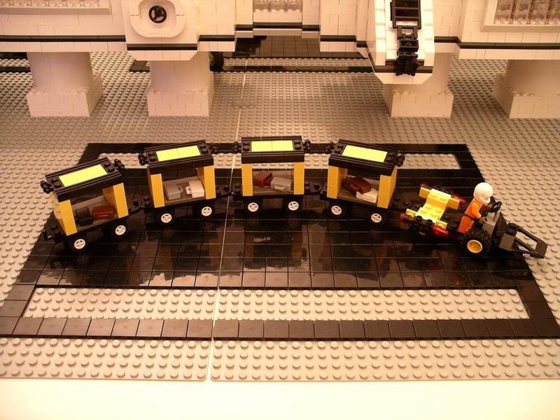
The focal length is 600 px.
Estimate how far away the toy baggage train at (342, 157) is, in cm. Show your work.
Endpoints: (46, 229), (540, 238)
True size ≈ 37.9 cm
Apparent size = √((540 − 46)² + (238 − 229)²) = 494 px
Distance = focal length × true size ÷ apparent size = 600 × 37.9 ÷ 494 = 46.0 cm
